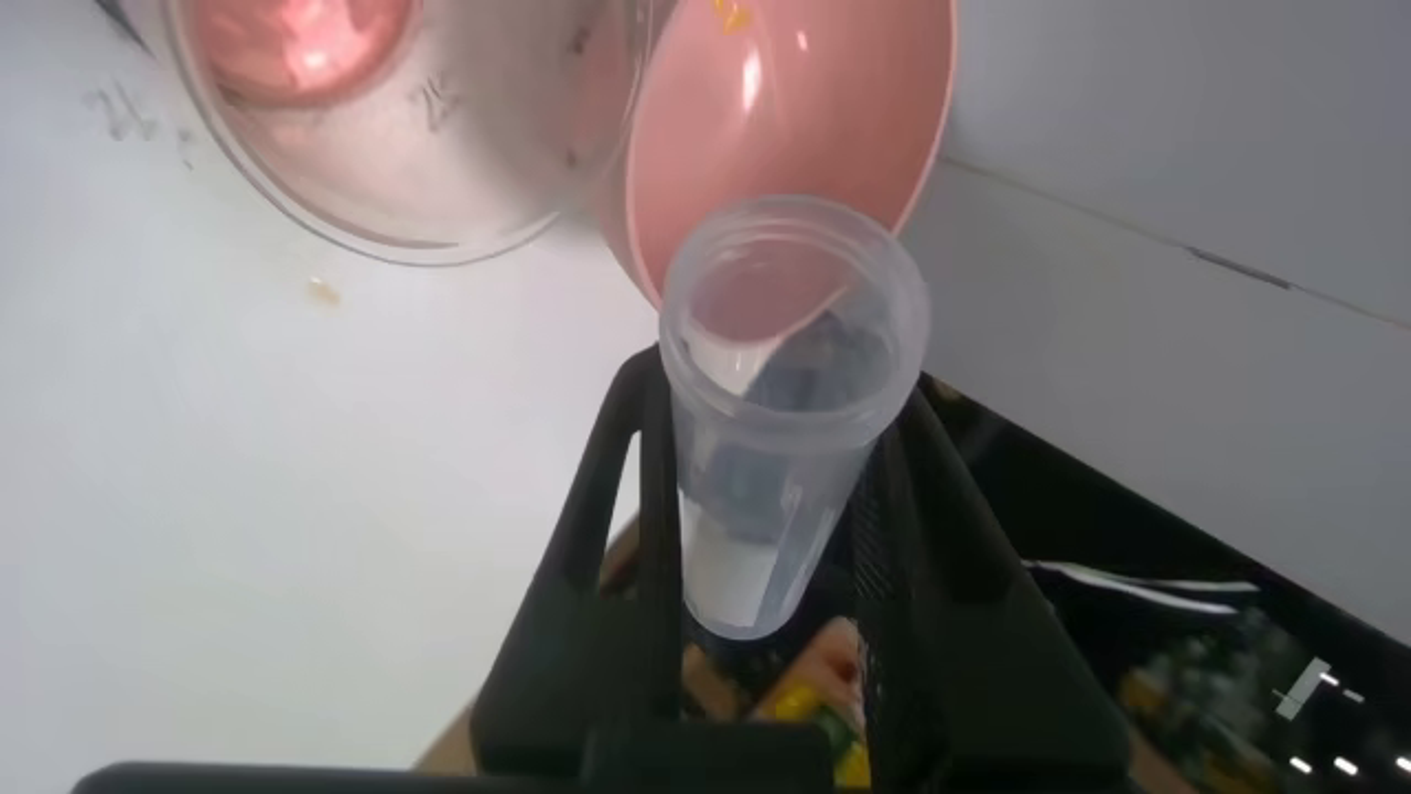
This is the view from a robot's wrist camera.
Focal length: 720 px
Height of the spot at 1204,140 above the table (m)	0.132
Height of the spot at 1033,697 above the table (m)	0.221
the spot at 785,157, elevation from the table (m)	0.023
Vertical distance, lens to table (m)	0.226
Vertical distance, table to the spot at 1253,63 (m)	0.143
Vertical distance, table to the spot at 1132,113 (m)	0.101
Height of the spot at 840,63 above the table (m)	0.034
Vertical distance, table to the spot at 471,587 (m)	0.000
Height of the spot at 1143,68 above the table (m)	0.104
